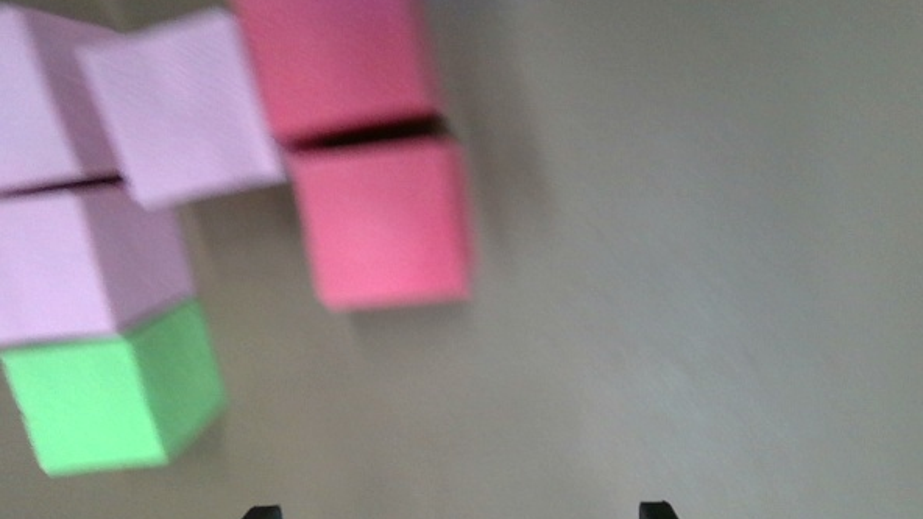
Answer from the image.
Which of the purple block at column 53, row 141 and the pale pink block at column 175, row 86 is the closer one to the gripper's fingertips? pale pink block
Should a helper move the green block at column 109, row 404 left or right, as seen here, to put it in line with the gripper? right
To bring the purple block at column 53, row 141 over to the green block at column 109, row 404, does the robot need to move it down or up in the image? down
